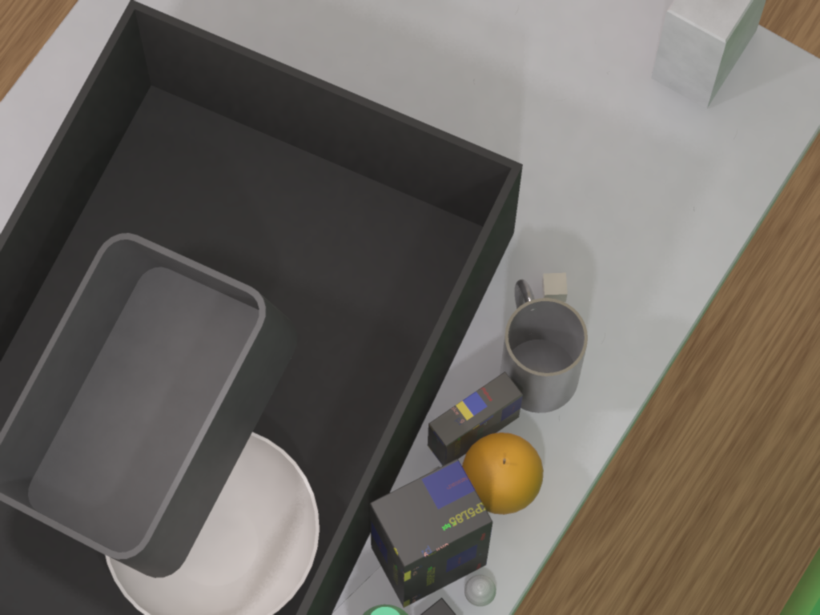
Comparing the box located at (430, 532) with point (404, 4), the object at greater depth is point (404, 4).
The range from the camera to the bin located at (142, 403) is 2.24 metres.
The ball located at (480, 590) lies at roughly 2.23 metres from the camera.
The distance from the ball located at (480, 590) to the bin located at (142, 403) is 0.35 metres.
The estimated depth of point (242, 567) from the camera is 2.26 metres.
From where the picture was taken, point (382, 243) is about 2.38 metres away.
The straight-line distance between the box located at (430, 532) and point (382, 243) is 0.37 metres.
